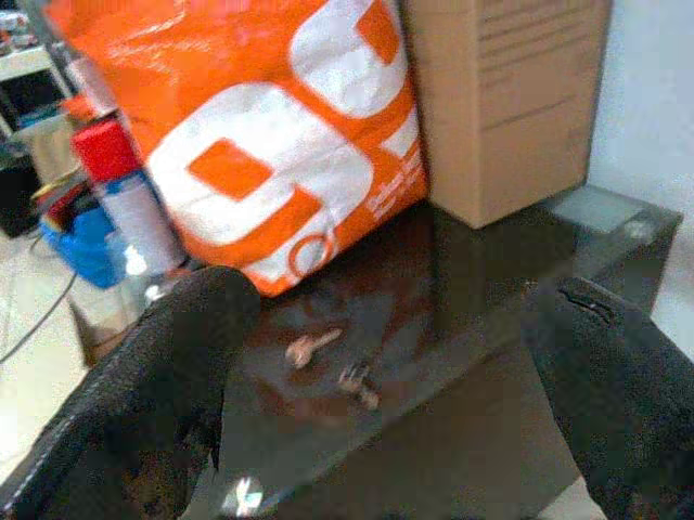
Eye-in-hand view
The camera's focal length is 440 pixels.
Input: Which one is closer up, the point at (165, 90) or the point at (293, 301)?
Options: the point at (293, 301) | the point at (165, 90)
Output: the point at (165, 90)
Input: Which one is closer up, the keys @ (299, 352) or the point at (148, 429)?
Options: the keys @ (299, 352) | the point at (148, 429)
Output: the point at (148, 429)
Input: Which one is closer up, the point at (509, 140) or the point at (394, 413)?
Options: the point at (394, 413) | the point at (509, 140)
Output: the point at (394, 413)
